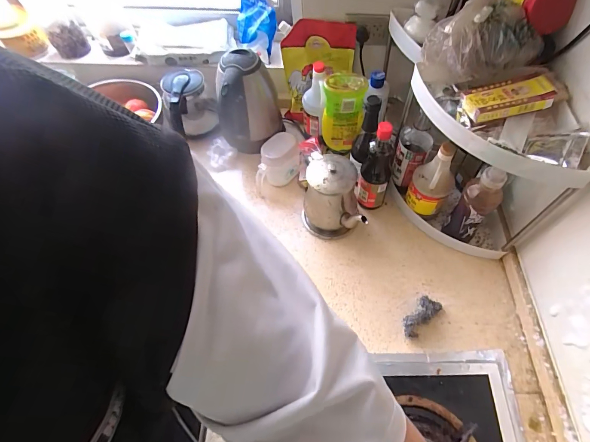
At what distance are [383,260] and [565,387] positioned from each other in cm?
37.7

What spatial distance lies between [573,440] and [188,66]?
1.12 meters

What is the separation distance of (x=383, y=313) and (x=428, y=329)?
0.299 feet

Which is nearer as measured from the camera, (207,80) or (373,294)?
(373,294)

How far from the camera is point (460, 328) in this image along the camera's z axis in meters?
0.64

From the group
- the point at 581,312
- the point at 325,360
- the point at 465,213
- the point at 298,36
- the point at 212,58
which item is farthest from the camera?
the point at 212,58

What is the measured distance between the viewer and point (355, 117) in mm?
717

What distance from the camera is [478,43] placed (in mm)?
496

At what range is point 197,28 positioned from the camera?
0.93 m

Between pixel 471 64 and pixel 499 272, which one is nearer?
pixel 471 64

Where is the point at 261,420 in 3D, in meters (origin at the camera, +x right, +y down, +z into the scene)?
(-0.023, 0.145, 0.259)

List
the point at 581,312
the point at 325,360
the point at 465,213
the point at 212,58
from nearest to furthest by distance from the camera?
the point at 325,360
the point at 581,312
the point at 465,213
the point at 212,58

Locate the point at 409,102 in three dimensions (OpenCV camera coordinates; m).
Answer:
(0.233, -0.240, 0.638)

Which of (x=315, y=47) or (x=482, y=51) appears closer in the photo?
(x=482, y=51)

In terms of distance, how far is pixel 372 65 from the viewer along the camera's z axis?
0.82 meters

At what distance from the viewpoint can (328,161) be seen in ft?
2.16

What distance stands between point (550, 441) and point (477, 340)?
181mm

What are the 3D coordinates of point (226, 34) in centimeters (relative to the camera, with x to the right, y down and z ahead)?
(-18.8, -52.3, 92.7)

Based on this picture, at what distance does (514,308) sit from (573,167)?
33.5 centimetres

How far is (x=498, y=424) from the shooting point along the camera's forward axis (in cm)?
54.8

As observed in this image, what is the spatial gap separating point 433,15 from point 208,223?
0.67 meters

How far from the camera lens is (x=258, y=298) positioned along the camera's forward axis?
0.849 ft

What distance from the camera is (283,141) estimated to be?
77.7 cm
